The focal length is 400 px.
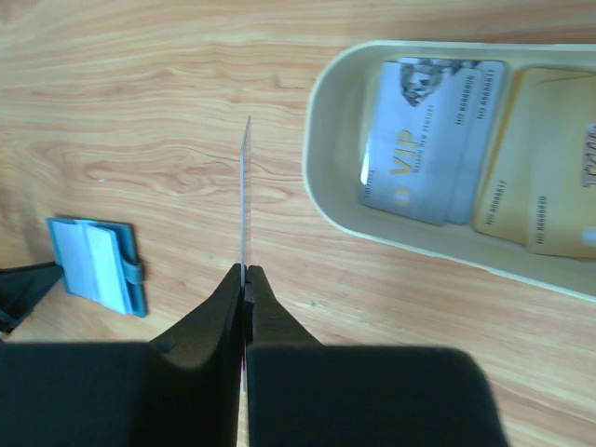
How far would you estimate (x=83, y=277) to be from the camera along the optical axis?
45.2 cm

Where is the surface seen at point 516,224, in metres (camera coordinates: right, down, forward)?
(0.114, 0.001, 0.219)

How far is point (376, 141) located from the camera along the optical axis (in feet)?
0.801

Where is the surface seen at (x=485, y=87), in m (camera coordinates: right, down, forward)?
(0.095, -0.069, 0.210)

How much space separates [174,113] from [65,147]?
0.184 m

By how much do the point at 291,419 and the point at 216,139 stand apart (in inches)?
12.10

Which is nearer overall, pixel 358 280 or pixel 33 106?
pixel 358 280

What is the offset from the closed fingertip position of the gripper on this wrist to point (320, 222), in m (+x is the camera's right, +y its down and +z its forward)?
(0.034, -0.020, 0.141)

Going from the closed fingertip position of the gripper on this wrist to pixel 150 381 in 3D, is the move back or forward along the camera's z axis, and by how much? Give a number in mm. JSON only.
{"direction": "back", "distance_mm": 114}

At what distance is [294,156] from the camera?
11.30 inches

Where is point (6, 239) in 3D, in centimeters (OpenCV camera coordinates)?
(-44.0, 2.5, 56.6)

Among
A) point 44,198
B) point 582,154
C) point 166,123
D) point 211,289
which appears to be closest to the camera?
point 582,154

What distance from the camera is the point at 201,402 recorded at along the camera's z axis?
5.1 cm

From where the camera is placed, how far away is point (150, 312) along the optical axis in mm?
423

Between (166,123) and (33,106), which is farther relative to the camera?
(33,106)

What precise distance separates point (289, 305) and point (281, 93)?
0.163m

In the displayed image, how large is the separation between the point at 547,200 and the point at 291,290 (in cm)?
18.1

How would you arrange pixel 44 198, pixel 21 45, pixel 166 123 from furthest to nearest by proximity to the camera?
pixel 44 198
pixel 21 45
pixel 166 123

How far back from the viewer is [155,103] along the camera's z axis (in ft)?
1.126

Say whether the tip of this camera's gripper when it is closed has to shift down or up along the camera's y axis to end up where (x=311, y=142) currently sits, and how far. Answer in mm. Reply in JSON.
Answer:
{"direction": "up", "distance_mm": 65}

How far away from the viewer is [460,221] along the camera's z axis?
0.234 metres

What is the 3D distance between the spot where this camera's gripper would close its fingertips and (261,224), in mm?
171

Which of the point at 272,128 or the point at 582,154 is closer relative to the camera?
the point at 582,154

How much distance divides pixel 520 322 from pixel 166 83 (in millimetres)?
310

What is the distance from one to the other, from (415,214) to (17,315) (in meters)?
0.479

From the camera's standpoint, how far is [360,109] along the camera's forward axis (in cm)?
24.9

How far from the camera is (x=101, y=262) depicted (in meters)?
0.421
